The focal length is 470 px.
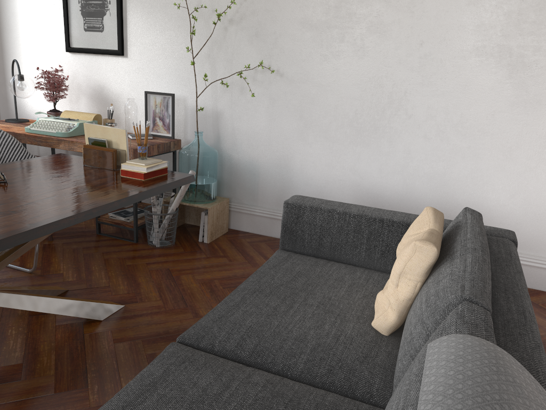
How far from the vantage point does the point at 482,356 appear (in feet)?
3.39

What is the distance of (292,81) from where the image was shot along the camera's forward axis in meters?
3.65

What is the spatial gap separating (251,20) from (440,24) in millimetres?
1395

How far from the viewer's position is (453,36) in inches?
124

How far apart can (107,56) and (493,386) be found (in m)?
4.18

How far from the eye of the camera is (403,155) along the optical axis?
137 inches

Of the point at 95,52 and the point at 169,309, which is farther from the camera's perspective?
the point at 95,52

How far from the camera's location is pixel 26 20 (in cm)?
446

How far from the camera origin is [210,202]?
12.5ft

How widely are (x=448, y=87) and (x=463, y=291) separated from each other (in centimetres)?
224

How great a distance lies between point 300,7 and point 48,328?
8.93ft

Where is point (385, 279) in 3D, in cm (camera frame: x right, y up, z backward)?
(57, -33, -241)

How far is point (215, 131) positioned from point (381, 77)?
4.70ft

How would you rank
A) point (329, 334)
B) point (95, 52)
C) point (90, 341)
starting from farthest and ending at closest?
point (95, 52)
point (90, 341)
point (329, 334)

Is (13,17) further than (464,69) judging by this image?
Yes

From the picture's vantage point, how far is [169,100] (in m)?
3.88

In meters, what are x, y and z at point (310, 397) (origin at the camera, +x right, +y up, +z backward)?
(0.12, -0.58, -1.51)

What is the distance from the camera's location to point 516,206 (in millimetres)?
3278

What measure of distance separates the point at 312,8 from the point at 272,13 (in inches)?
12.6

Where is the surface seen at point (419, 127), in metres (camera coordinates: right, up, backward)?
(1.05, 0.63, -3.39)

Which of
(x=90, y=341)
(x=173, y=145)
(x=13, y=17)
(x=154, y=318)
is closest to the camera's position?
(x=90, y=341)

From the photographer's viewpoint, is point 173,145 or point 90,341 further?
point 173,145

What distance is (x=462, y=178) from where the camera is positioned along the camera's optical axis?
133 inches
